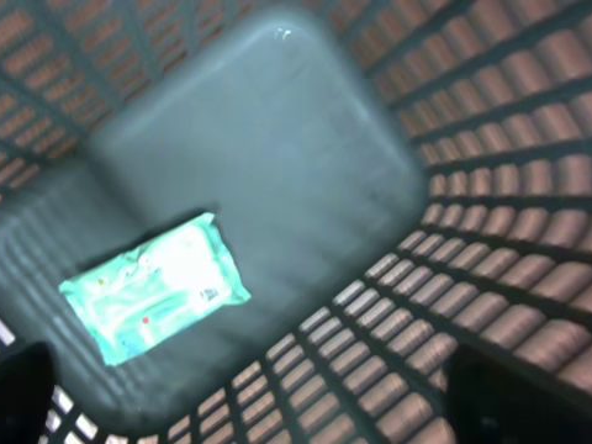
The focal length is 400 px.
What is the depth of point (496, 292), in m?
0.225
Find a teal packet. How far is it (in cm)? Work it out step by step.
Pixel: (170, 281)
Edge pixels: (85, 326), (231, 255)
Span in the image = √((231 - 85)² + (326 - 255)²) = 162 px
Actual span ≈ 12.9 cm
Distance = focal length · actual span / span in the image = 400 · 12.9 / 162 = 31.9 cm
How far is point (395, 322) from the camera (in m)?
0.263
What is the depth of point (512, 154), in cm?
26.1
